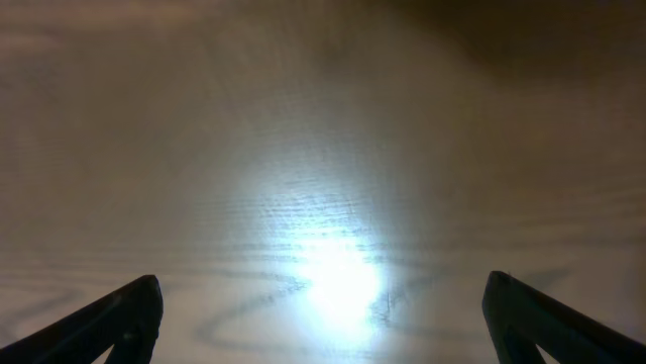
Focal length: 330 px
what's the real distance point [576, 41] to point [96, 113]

287 millimetres

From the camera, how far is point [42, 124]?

226 millimetres

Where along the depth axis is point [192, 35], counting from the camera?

194 millimetres

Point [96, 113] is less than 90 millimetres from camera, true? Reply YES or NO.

NO

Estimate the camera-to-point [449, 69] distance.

179 millimetres

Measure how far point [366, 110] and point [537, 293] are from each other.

135 millimetres

